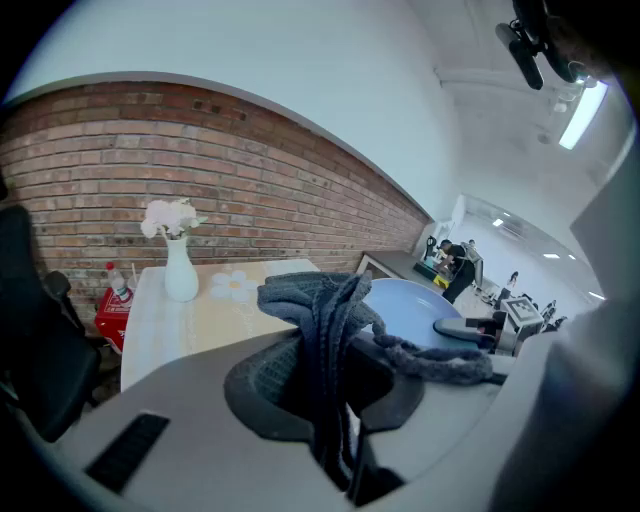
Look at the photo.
[request] Find the distance between the surface at [417, 246] and the camera. Tell me briefly.
[reply] Approximately 2.90 metres.
[request] Say the depth of the surface at [416, 133]. Tell me briefly.
[reply] Roughly 0.96 metres from the viewpoint.
[request] Find which of the surface at [336, 236] and the plate lies farther from the camera. Tell me briefly.
[reply] The surface at [336, 236] is more distant.
